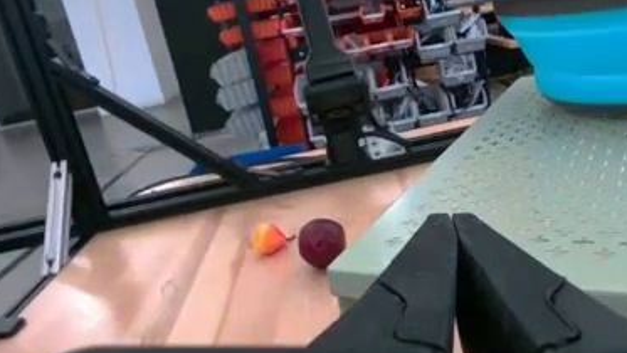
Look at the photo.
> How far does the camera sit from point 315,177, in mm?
762 millimetres
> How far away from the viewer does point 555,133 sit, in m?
0.289 metres
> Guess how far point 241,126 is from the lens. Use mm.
2957 millimetres
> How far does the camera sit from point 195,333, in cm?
48.3 centimetres
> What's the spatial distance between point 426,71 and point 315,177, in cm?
172.0 centimetres
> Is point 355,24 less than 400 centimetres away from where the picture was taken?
yes
